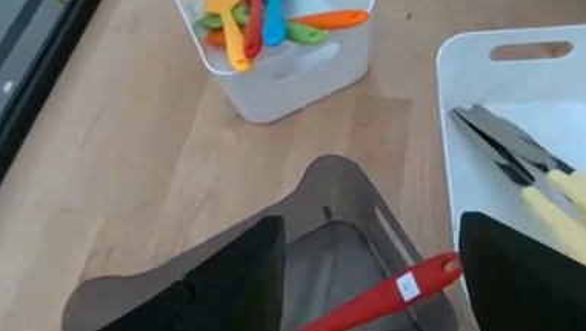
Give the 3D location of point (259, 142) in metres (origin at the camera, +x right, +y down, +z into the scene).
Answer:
(-0.028, -0.020, 0.425)

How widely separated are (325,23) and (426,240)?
6.79 inches

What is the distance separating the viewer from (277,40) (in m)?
0.334

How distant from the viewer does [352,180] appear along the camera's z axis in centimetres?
31.6

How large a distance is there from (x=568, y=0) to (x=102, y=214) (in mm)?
451

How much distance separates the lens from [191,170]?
0.424 metres

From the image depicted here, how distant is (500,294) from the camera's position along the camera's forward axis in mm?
84

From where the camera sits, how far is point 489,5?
449 millimetres

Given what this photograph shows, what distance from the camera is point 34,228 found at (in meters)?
0.426

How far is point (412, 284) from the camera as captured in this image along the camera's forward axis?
25.6 centimetres

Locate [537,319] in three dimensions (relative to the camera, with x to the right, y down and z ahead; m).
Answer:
(0.036, 0.023, 0.072)

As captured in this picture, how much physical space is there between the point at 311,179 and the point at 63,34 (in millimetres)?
345

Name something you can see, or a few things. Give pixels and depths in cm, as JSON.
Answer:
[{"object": "small coloured utensils", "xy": [271, 17], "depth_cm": 36.6}]

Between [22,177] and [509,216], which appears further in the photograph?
[22,177]

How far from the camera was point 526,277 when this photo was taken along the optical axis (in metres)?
0.075

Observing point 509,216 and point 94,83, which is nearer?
point 509,216

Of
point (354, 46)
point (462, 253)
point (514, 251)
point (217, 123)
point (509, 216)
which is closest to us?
point (514, 251)

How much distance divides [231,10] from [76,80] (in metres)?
0.173
